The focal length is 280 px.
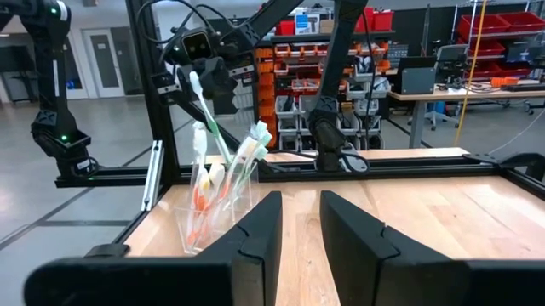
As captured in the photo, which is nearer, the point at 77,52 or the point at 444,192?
the point at 444,192

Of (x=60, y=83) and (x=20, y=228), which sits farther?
(x=20, y=228)

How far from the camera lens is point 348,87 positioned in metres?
2.117

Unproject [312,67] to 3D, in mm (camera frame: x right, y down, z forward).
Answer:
(319, -709, 2243)

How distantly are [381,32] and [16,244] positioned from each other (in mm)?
2909

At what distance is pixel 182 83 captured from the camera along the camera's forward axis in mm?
460

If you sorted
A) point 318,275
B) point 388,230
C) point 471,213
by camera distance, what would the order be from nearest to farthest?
point 388,230, point 318,275, point 471,213

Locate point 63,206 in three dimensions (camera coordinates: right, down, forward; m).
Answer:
(-1.746, 0.434, 2.245)

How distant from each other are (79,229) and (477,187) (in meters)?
2.300

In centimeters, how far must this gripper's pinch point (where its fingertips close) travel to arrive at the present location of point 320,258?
31.1

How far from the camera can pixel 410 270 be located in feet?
0.156

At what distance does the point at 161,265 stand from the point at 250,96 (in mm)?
2676

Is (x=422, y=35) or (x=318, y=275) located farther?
(x=422, y=35)

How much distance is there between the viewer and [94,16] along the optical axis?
15.063 feet

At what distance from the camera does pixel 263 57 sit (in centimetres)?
233.3

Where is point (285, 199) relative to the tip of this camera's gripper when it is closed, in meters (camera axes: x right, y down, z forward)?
(0.013, 0.073, 0.442)

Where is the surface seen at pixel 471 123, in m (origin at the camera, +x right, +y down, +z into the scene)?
(2.625, -0.403, 3.606)

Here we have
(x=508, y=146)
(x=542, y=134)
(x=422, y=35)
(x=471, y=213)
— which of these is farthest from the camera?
(x=422, y=35)

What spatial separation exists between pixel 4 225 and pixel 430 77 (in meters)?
3.351

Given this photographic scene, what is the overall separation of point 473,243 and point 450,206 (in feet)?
0.336

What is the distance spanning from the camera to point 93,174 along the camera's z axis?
0.662 meters

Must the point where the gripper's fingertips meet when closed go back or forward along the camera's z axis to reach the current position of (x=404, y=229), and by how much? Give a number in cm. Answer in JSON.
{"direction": "forward", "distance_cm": 33.0}

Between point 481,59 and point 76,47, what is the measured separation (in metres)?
6.341

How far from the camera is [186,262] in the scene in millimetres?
35

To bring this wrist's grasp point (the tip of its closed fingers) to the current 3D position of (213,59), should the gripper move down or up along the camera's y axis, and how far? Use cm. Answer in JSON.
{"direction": "up", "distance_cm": 17.2}

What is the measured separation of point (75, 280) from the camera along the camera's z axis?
0.035 meters

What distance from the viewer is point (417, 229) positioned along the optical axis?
1.437 feet
